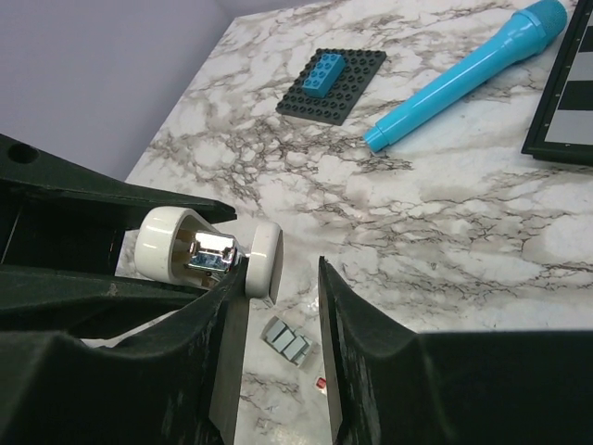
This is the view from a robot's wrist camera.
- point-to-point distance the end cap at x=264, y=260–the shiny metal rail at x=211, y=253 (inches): 0.9
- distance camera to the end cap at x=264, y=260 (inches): 5.0
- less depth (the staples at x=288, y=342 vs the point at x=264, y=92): staples at x=288, y=342
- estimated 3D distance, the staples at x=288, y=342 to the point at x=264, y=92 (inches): 16.8
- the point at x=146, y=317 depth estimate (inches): 6.4
